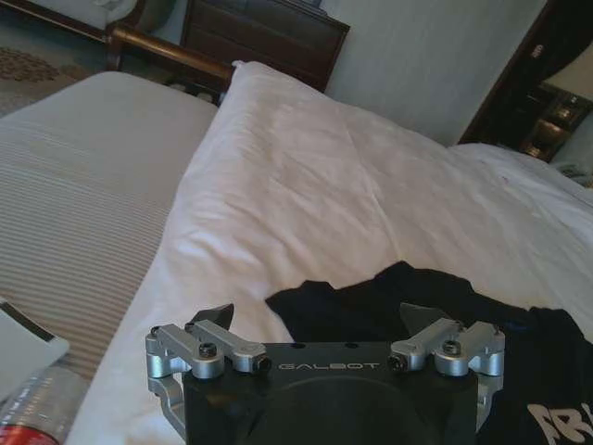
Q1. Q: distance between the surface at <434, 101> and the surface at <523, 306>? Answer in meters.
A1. 3.27

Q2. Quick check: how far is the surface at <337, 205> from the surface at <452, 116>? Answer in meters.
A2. 3.41

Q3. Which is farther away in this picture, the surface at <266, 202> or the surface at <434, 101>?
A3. surface at <434, 101>

